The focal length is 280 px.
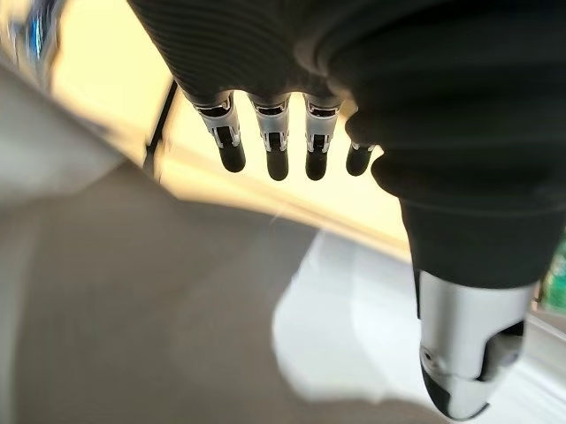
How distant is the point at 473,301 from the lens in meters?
0.067

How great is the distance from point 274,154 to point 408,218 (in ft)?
0.349

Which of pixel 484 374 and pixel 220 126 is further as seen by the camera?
pixel 220 126

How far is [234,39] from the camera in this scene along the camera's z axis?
6.9cm

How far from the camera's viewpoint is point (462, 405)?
8.6cm

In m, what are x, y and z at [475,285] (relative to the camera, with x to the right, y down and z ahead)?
(0.044, 0.014, 0.066)

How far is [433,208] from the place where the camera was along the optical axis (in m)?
0.071

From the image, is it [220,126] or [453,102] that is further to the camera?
[220,126]

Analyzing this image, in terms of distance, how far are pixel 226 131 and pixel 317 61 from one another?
3.36 inches

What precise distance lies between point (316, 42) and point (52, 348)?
20.9 centimetres

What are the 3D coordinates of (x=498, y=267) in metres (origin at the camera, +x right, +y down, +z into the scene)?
(0.047, 0.009, 0.062)

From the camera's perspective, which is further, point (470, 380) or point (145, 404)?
point (145, 404)

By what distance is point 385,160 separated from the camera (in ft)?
0.265

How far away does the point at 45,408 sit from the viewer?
0.115 metres

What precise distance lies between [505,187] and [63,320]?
230 millimetres

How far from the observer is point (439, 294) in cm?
7.4

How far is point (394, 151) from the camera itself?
0.075 meters

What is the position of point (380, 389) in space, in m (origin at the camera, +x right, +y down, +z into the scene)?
(0.070, 0.123, 0.211)

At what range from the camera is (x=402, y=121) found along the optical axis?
0.205ft

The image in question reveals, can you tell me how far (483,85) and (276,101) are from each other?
0.066 m

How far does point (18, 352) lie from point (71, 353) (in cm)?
2.8
